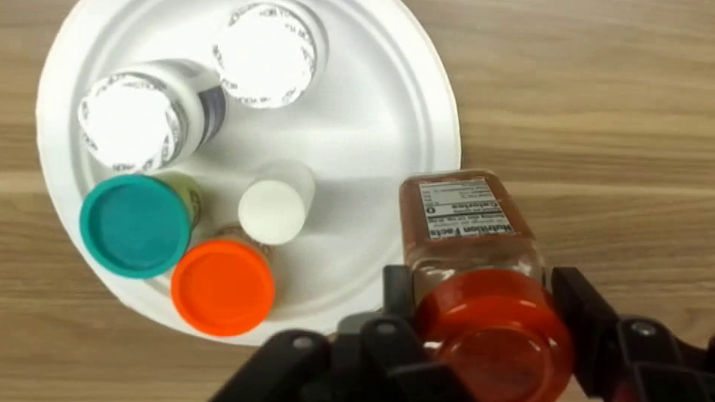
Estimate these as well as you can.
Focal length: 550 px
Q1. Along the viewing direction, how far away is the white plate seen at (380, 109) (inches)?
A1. 12.0

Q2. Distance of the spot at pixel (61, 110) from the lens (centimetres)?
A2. 28.4

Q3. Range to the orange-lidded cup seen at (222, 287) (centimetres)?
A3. 27.8

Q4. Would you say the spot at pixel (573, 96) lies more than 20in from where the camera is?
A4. no

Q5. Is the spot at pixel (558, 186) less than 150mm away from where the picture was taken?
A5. no

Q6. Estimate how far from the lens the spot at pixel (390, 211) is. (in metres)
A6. 0.320

